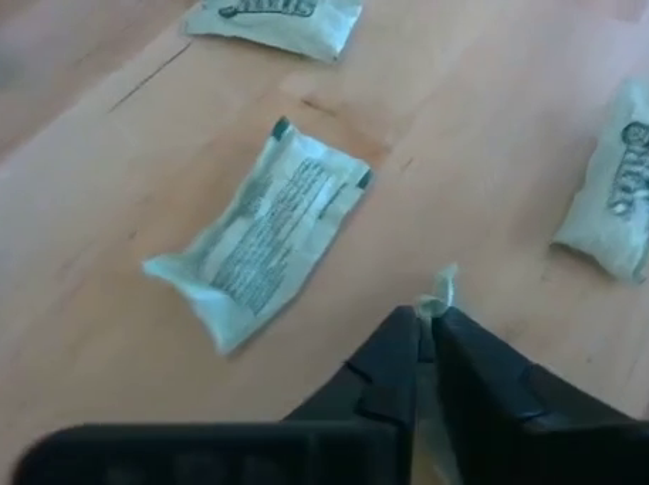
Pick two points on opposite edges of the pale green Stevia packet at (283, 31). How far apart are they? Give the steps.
Actual size ~ 5.4 cm
Opposite edges: (186, 31), (350, 31)
Size in pixels = 350 - 186 = 164 px
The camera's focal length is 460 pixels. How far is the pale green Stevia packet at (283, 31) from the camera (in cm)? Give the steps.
Distance from the camera = focal length * actual size / size in pixels = 460 * 5.4 / 164 = 15.1 cm
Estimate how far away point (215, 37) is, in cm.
14.9
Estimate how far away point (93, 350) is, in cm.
10.6
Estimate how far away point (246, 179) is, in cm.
11.7
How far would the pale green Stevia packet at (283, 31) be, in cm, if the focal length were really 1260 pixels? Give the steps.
Distance from the camera = focal length * actual size / size in pixels = 1260 * 5.4 / 164 = 41.5 cm
